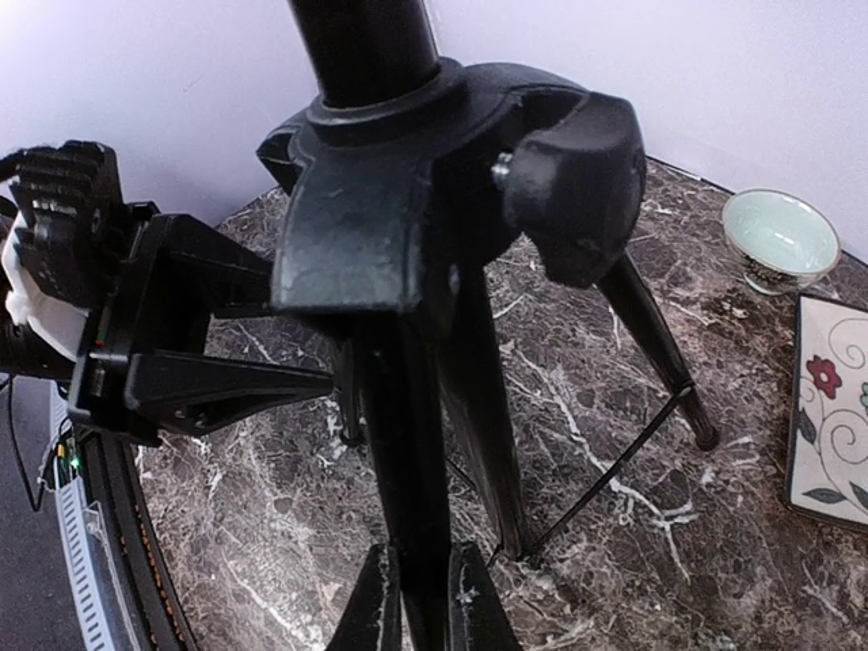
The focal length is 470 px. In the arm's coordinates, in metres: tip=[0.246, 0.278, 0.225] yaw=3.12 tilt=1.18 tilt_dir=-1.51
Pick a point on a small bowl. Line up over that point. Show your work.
Small bowl: at (784, 244)
Spot straight below the gripper: (423, 563)
Gap right in the image ≈ 0.317 m
Gap up in the image ≈ 0.265 m
Image right, in the arm's axes = (cos(yaw), sin(yaw)) = (cos(3.12), sin(3.12)) = (-1.000, 0.022)
Image up, in the arm's axes = (-sin(yaw), cos(yaw)) = (-0.022, -1.000)
Move = gap right · image right + gap up · image up = 0.317 · (-1.000, 0.022) + 0.265 · (-0.022, -1.000) = (-0.323, -0.258) m
Goal = tip + move = (0.246, 0.278) + (-0.323, -0.258) = (-0.077, 0.020) m
Distance to move = √((-0.323)² + (-0.258)²) = 0.413 m
Already lined up (within 0.02 m)? 0.413 ≥ 0.02, so no
